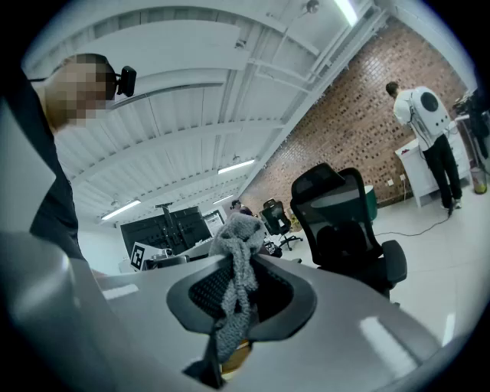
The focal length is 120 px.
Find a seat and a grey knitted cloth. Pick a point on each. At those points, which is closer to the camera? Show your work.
Seat: pixel (272, 215), depth ≈ 250.9 cm
Grey knitted cloth: pixel (240, 239), depth ≈ 11.0 cm
Comparison: 11.0 < 250.9
Closer: grey knitted cloth
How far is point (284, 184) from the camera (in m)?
3.507
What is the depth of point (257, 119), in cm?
231.6
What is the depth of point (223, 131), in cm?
201.0
